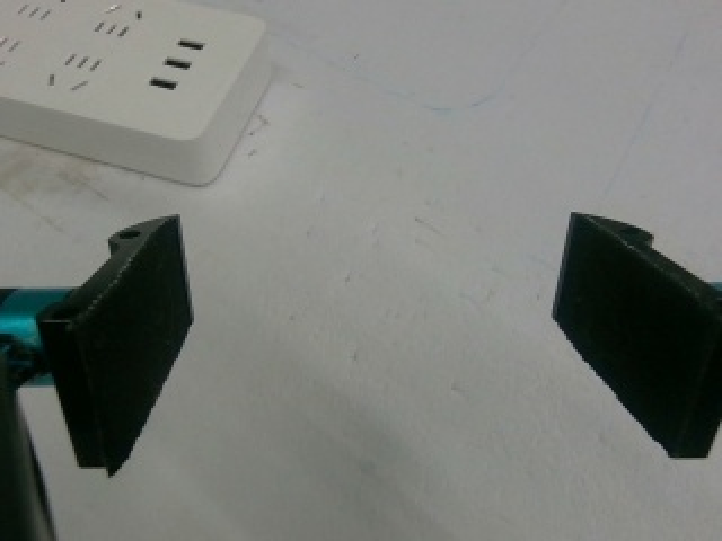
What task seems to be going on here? No clear task can be made out, as the gripper is open and holding nothing above a mostly bare surface.
What's the depth of the spot at (289, 334) in this frame? About 18.6 cm
Is the power strip at (68, 68) or the spot at (150, 391) the nearer one? The spot at (150, 391)
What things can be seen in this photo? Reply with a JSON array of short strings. ["power strip", "left gripper finger", "right gripper finger", "scuffed pale surface"]
Looking at this photo, what's the depth of the spot at (571, 506)? About 16.4 cm
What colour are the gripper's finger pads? The gripper's finger pads are black.
